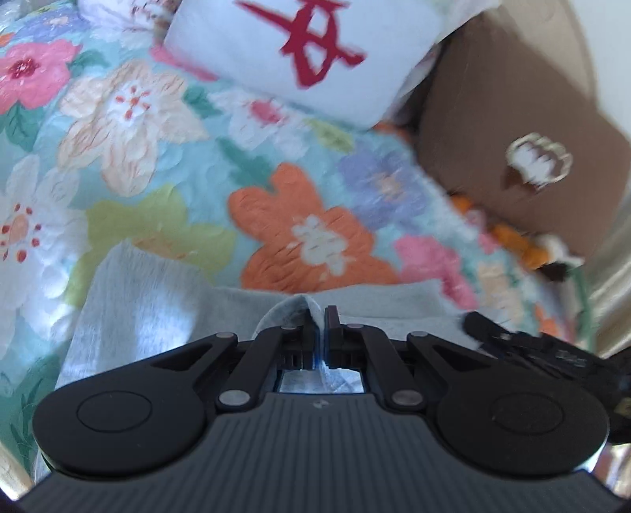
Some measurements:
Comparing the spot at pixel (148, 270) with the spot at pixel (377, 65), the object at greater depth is the spot at pixel (377, 65).
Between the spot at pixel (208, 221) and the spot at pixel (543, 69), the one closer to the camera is the spot at pixel (208, 221).
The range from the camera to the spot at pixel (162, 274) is 14 cm.
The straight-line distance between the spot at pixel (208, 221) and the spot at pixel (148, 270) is 9 cm.
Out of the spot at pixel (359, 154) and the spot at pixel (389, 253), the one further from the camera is the spot at pixel (359, 154).
